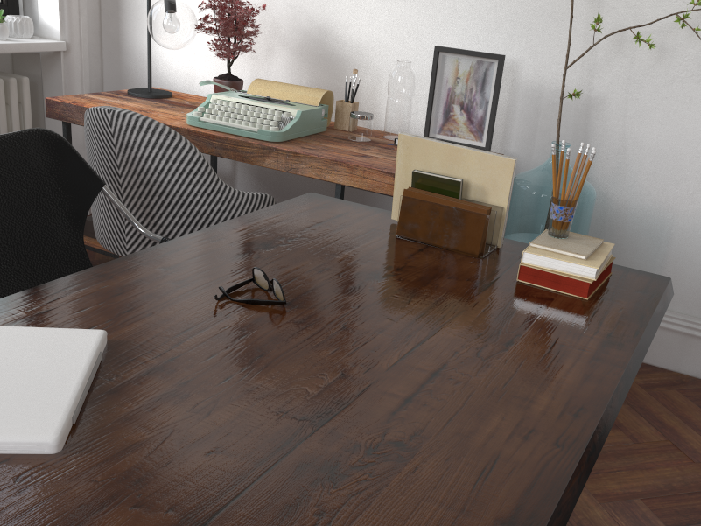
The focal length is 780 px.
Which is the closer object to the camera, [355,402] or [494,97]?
[355,402]

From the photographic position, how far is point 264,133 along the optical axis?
285 centimetres

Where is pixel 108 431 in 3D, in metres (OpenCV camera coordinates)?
(-0.32, 0.22, 1.02)

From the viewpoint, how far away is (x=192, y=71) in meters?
3.88

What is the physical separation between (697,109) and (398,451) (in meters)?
2.30

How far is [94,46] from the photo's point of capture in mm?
4086

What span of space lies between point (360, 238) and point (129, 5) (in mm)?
2664

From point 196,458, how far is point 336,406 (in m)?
0.23

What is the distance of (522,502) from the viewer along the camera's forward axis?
94cm

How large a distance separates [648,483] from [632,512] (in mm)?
177

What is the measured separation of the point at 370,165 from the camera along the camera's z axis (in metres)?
2.65

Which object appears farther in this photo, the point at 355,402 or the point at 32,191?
the point at 32,191

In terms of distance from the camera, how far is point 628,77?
2901mm

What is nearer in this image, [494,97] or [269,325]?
[269,325]

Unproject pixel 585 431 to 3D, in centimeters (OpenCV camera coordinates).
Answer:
(34, 25, 111)

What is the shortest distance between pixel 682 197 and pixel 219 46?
6.52 feet

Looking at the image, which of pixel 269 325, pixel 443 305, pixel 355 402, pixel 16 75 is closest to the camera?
pixel 355 402

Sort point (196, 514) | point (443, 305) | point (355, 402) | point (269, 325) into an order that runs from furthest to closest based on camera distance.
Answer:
point (443, 305)
point (269, 325)
point (355, 402)
point (196, 514)

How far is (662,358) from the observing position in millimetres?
3088

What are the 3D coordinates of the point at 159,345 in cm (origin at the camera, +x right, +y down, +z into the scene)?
(-31, 13, 126)

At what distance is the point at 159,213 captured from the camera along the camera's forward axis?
252 centimetres

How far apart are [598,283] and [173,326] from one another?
921 mm

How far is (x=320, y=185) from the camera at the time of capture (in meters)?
3.69
